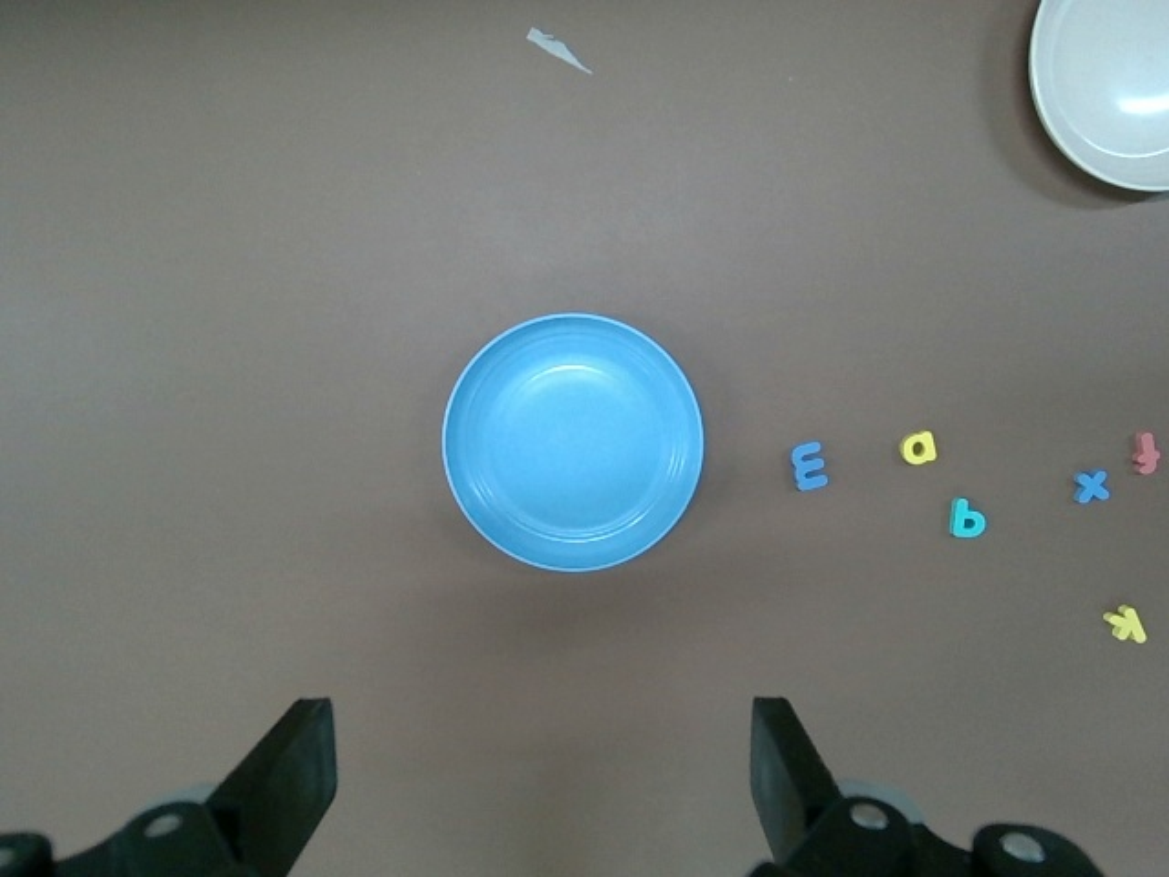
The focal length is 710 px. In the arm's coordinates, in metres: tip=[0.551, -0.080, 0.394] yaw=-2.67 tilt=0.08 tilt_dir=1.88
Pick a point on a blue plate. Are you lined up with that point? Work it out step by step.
Blue plate: at (574, 443)
Going straight down, the gripper lands at: (584, 440)
Gap right in the picture ≈ -0.007 m
Gap up in the picture ≈ -0.003 m
Picture right, in the arm's axes = (cos(yaw), sin(yaw)) = (cos(-2.67), sin(-2.67)) = (-0.891, -0.454)
Picture up, in the arm's axes = (-sin(yaw), cos(yaw)) = (0.454, -0.891)
Move = gap right * picture right + gap up * picture up = -0.007 * (-0.891, -0.454) + (-0.003) * (0.454, -0.891) = (0.005, 0.006) m
Target = tip + move = (0.551, -0.080) + (0.005, 0.006) = (0.556, -0.074) m
Distance to move = sqrt(0.005^2 + 0.006^2) = 0.008 m
Lined up (within 0.02 m)? 0.008 < 0.02, so yes
